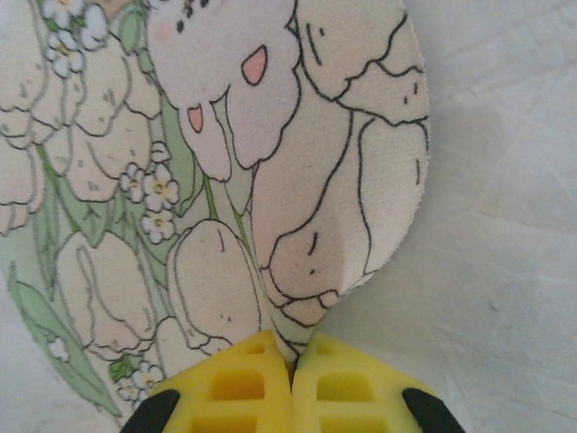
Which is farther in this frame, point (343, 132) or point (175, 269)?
point (175, 269)

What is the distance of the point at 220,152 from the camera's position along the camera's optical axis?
0.307ft

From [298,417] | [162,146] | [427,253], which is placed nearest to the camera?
[298,417]

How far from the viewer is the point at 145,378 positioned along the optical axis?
0.126 meters

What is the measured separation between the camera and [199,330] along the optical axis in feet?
0.366

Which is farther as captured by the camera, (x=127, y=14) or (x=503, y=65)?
(x=127, y=14)

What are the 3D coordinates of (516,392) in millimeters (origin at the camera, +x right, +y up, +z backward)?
(55, -41, -83)

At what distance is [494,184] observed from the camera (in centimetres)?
7.7

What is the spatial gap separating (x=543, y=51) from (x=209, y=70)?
7.5 centimetres

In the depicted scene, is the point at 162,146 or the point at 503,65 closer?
the point at 503,65

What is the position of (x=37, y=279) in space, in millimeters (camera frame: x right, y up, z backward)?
(-98, -24, -140)

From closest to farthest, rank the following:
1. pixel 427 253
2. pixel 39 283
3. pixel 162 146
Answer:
pixel 427 253
pixel 162 146
pixel 39 283

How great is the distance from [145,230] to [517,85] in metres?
0.107

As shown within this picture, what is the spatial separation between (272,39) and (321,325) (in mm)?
73

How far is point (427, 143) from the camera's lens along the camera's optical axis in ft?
0.233

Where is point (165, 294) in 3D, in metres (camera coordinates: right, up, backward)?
(-0.039, -0.025, -0.115)

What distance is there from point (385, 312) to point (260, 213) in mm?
41

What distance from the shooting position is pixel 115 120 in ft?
0.369

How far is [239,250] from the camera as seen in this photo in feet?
0.327

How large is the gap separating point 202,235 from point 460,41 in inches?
3.19

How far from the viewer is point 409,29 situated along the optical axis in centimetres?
6.7

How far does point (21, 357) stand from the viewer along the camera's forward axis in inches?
6.00

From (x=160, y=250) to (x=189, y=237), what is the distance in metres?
0.014
